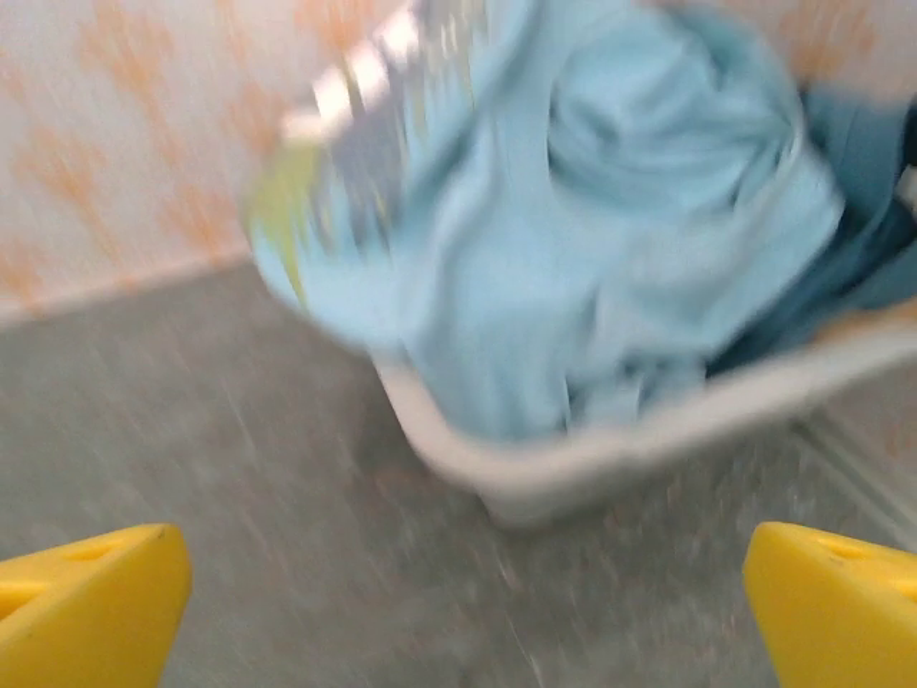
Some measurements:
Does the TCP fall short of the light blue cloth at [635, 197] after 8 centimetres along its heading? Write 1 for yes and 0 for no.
1
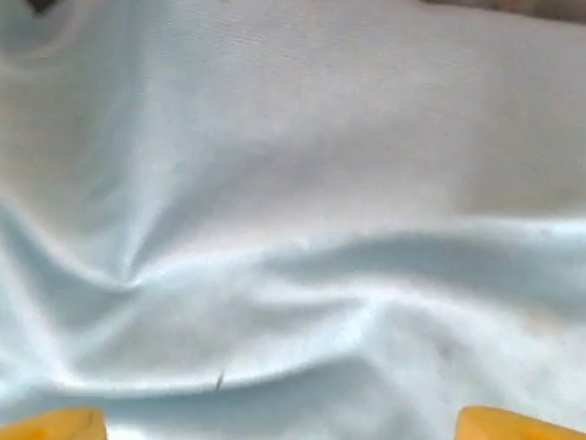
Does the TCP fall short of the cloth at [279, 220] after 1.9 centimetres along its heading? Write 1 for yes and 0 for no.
1
